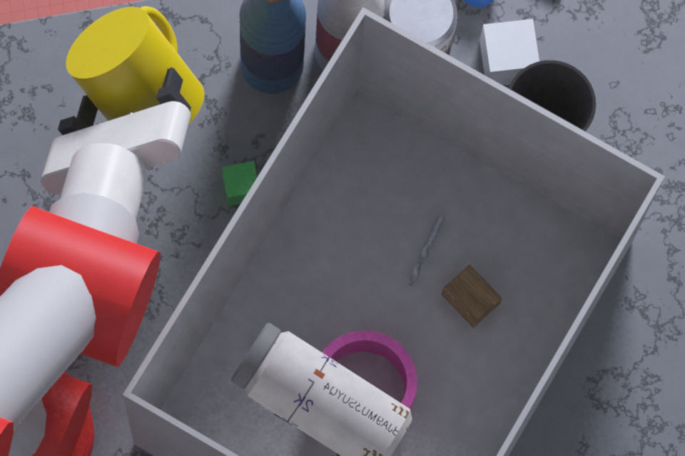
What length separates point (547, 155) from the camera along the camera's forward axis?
2540 mm

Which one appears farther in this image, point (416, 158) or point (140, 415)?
point (416, 158)

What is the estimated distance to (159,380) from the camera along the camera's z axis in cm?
248.7

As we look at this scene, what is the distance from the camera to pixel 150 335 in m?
2.611

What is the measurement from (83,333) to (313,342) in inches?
14.72

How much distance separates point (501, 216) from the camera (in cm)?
264.8

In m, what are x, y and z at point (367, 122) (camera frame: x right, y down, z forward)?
(0.023, -0.100, 2.668)

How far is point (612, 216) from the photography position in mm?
2596

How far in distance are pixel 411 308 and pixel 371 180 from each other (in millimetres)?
129

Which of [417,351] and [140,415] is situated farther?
[417,351]

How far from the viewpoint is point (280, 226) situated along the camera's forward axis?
103.89 inches

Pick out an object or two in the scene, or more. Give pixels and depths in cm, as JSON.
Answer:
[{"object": "block", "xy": [471, 296], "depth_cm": 260.0}]

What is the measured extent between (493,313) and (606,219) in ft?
0.446

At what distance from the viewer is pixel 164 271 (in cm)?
262.8

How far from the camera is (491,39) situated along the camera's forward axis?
8.683 feet

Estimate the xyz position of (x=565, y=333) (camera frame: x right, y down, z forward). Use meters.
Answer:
(0.206, 0.097, 2.620)

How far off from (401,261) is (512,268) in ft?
0.340
